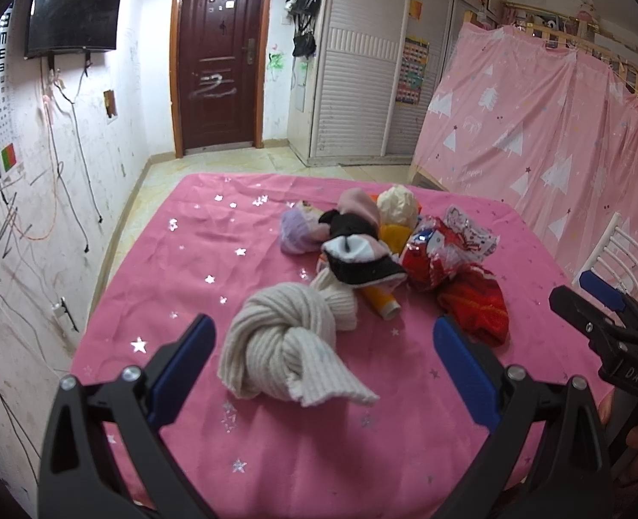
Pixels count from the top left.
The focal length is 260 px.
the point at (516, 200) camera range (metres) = 1.2
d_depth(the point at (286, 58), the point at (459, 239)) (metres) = 1.7
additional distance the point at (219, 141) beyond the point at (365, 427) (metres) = 2.2
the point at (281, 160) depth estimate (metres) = 2.3
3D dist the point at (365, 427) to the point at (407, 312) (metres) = 0.1
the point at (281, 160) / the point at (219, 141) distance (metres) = 0.7
